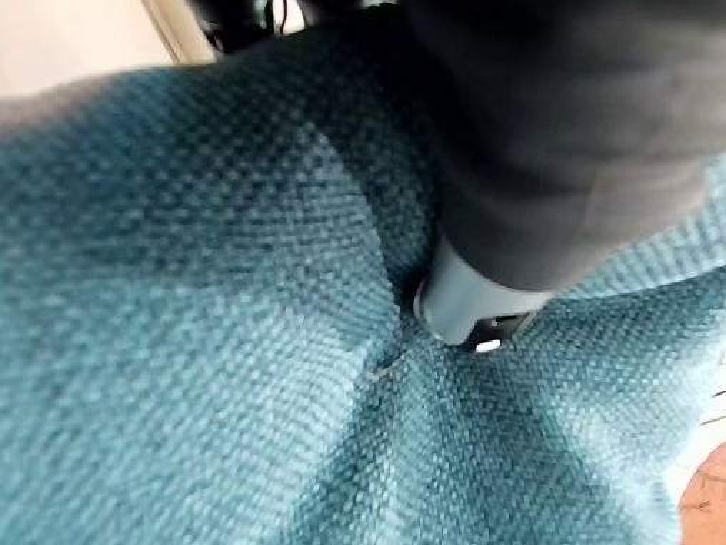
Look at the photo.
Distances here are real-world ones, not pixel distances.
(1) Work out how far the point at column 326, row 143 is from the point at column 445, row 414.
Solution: Approx. 6.4 centimetres.
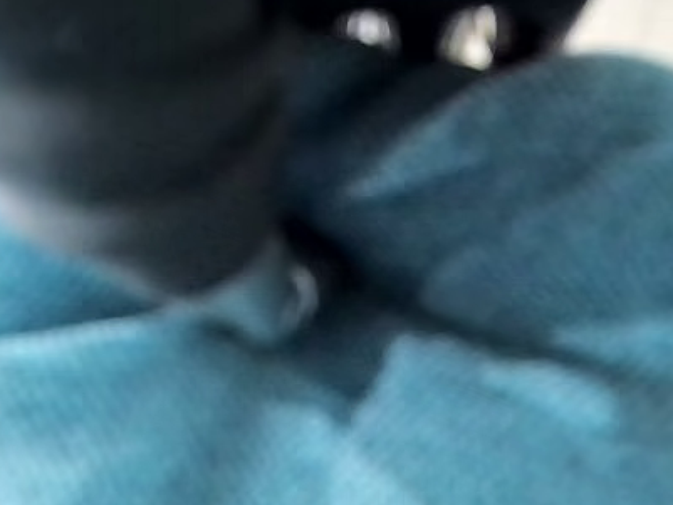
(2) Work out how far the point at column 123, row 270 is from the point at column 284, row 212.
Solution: Approx. 2.4 centimetres.
